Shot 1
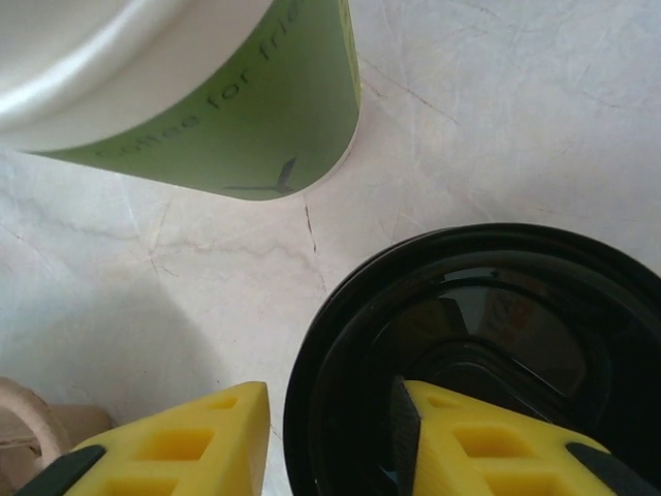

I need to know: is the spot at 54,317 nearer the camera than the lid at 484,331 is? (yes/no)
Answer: no
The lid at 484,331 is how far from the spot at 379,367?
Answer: ~3.2 cm
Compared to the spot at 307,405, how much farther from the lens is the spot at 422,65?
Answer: ~3.1 cm
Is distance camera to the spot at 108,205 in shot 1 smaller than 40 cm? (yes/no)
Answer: yes
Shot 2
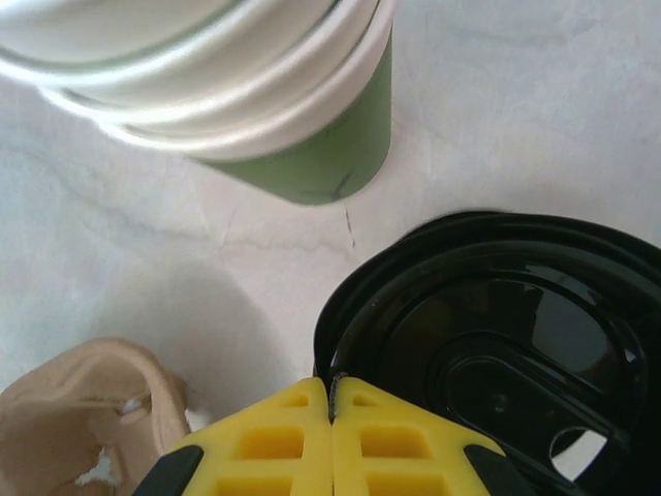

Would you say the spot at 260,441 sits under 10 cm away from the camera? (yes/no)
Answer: yes
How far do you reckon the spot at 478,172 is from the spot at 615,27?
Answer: ~8.5 cm
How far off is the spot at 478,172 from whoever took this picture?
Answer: ~18.2 cm
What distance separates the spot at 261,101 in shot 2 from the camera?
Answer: ~7.9 cm
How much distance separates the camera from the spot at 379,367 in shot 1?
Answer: ~11.9 cm
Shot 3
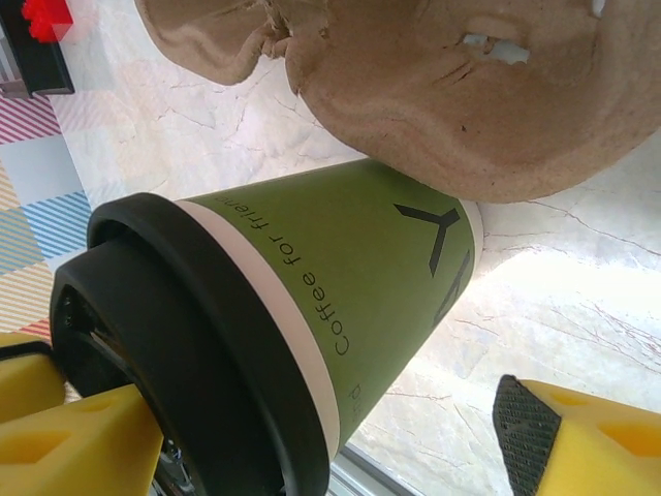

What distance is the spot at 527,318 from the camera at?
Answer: ~14.8 cm
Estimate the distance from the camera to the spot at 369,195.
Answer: ~11.2 cm
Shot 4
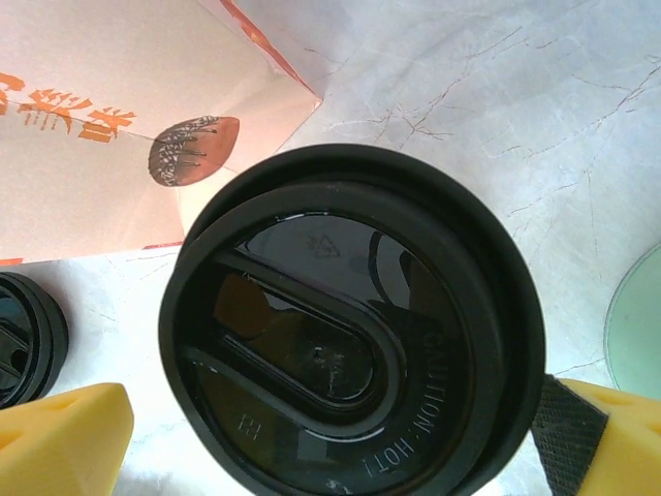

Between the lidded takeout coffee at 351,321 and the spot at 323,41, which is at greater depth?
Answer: the spot at 323,41
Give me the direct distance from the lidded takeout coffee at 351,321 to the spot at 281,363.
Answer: ~2.1 cm
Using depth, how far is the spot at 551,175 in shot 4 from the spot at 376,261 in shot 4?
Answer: ~12.9 cm
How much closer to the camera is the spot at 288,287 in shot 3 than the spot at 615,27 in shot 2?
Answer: 9.5 cm
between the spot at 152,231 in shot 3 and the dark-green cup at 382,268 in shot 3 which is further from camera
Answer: the dark-green cup at 382,268 in shot 3
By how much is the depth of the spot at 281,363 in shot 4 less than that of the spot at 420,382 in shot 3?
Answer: 11.0 cm
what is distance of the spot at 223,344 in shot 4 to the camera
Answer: ~9.7 cm
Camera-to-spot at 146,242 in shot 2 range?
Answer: ~22.1 cm
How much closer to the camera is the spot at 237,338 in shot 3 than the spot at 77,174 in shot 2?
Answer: 16.9 cm
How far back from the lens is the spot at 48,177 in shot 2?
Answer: ~24.5 cm
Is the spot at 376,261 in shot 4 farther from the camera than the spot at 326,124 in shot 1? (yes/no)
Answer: no
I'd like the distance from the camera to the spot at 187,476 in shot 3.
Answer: ~6.9 cm
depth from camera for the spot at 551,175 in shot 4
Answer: ~17.3 cm
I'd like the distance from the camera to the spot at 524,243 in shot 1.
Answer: ~10.0 cm
